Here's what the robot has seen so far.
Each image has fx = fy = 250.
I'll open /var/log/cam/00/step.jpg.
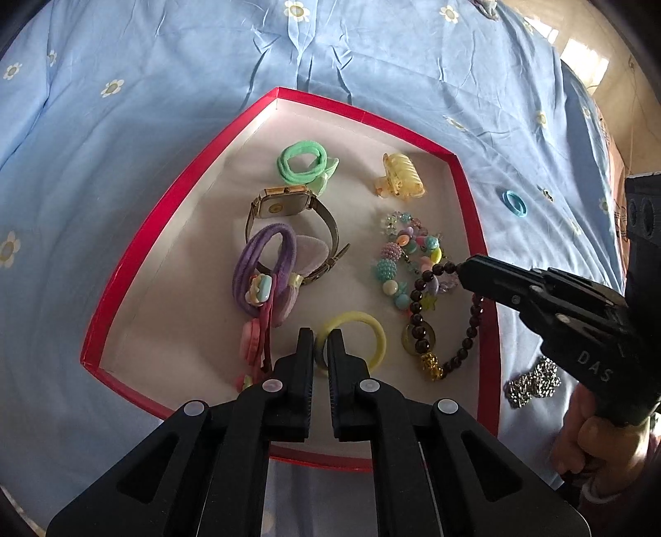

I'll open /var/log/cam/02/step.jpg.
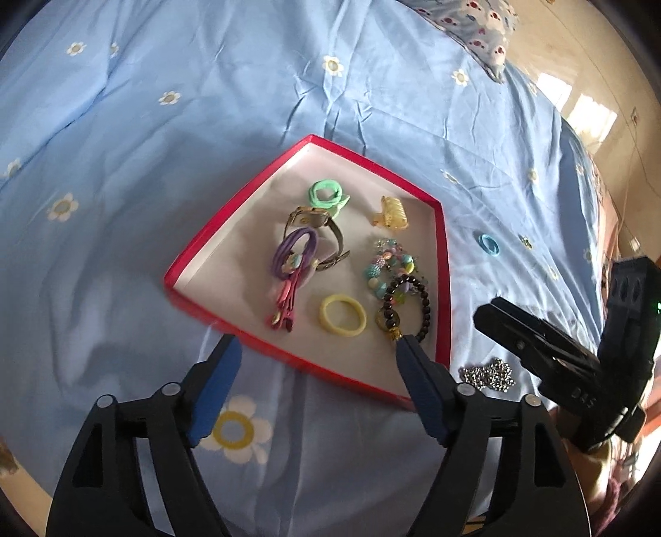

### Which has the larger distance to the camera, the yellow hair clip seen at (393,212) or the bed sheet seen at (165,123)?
the bed sheet

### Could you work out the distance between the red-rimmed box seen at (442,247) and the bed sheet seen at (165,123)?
roughly 45.5 centimetres

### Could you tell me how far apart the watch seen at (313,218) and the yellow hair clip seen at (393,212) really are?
roughly 9.2 centimetres

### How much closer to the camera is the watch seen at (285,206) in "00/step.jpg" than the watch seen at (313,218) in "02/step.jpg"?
8.1 centimetres

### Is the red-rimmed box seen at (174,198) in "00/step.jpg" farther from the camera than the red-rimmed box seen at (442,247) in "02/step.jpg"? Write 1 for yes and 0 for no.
0

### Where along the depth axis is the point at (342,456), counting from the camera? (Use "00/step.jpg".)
roughly 10.0 centimetres

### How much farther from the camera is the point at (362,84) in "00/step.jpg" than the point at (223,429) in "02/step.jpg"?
19.0 centimetres

